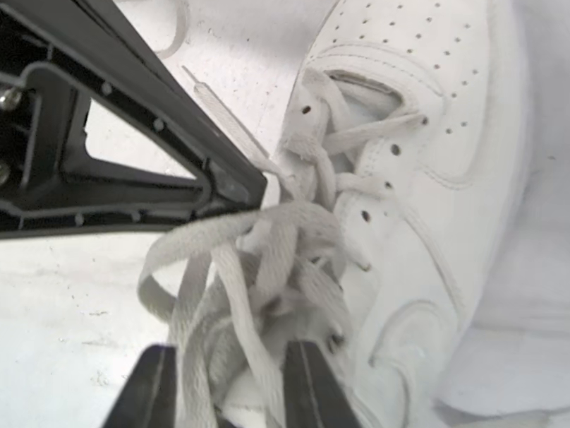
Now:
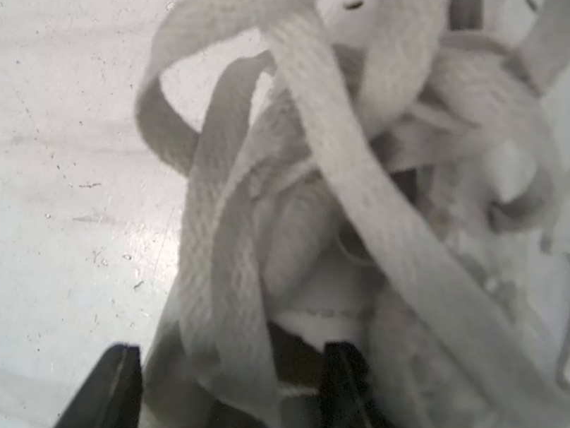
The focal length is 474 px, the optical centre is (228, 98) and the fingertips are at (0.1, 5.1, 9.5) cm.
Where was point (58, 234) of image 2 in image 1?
[69, 356]
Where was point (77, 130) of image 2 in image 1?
[90, 266]
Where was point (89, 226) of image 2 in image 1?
[95, 349]
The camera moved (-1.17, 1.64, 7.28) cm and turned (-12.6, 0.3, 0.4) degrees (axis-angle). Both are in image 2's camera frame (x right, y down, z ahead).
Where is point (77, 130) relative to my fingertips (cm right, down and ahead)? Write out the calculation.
In image 1: (90, 266)
Lens distortion: small, but non-square pixels can throw off triangulation
Estimated depth ~ 23.6 cm
Right of the camera = (x - centre x) * depth / focal length = (77 - 228) * 23.6 / 474 = -7.5 cm
Down from the camera = (y - centre y) * depth / focal length = (130 - 98) * 23.6 / 474 = 1.6 cm
From the fingertips = (right, down, depth) - fingertips = (-7.5, 1.6, 23.6) - (0.1, 5.1, 9.5) = (-7.6, -3.5, 14.1) cm
Is that point where the fingertips would close? no
